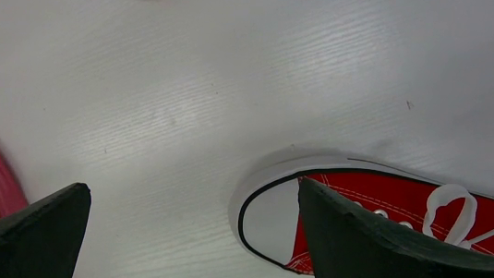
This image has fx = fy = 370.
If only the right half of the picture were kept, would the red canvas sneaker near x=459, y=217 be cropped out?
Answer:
no
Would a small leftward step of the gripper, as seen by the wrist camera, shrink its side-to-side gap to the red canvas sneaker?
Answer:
no
